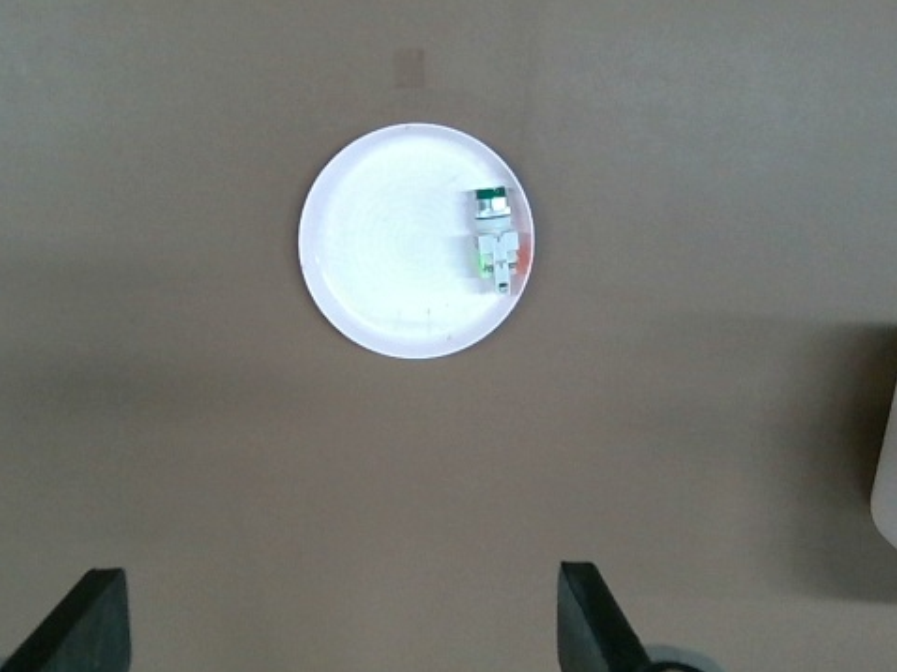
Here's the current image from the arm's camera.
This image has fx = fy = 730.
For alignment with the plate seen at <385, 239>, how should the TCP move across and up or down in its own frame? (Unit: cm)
right 0.3, then up 7.7
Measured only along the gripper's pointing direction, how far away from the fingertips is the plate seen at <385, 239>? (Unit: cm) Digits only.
42.7
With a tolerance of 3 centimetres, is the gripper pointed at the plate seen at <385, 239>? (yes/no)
No.
